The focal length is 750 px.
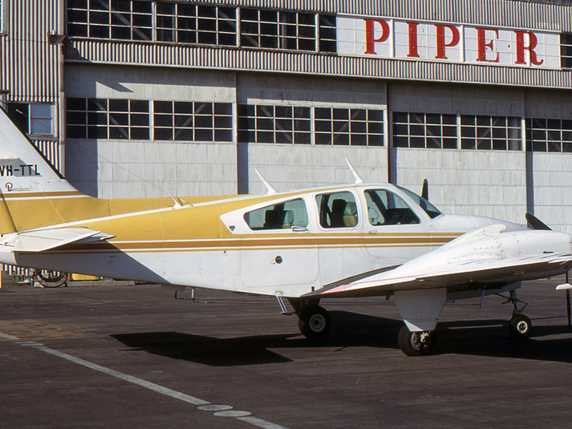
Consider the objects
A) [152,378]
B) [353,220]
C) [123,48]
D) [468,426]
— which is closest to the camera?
[468,426]

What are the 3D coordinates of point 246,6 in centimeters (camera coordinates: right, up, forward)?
(-202, 1069, 3886)

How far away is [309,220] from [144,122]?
26.3 m

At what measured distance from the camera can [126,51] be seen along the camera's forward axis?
1446 inches

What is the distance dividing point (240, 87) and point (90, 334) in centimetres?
2586

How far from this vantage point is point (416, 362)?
11.2m

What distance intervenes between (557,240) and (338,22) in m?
30.6

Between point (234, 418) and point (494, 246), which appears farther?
point (494, 246)

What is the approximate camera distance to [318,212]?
40.3ft

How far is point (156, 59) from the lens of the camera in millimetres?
37188

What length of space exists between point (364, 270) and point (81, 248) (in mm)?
4486

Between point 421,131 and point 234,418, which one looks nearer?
point 234,418

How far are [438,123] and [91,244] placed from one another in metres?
33.5

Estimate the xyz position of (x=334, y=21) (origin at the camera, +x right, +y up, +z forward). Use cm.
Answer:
(263, 1039, 4052)

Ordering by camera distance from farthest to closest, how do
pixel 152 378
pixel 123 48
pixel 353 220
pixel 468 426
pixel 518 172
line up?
pixel 518 172 → pixel 123 48 → pixel 353 220 → pixel 152 378 → pixel 468 426

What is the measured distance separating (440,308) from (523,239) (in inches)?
68.2

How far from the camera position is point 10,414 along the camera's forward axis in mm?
7881

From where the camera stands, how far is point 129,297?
966 inches

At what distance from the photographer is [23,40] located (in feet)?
117

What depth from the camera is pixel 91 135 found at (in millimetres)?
36302

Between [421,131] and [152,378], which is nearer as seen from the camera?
[152,378]

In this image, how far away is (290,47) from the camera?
130ft

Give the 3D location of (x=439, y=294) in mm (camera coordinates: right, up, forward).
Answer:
(2367, -1239, 11604)
